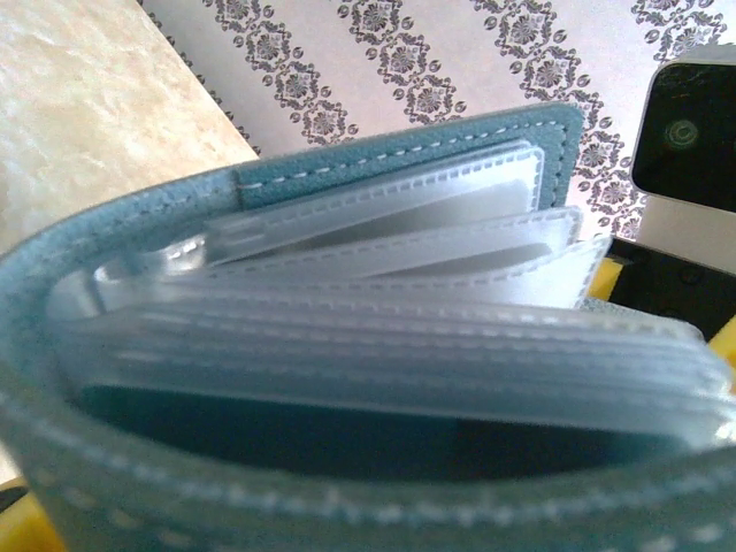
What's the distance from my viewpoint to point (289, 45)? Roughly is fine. Around 58 cm
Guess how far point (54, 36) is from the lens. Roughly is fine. Around 38 cm
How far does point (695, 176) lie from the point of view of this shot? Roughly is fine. Around 15 cm
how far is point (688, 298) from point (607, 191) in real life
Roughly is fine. Around 51 cm
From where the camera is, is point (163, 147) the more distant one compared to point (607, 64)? No
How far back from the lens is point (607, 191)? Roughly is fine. Around 59 cm
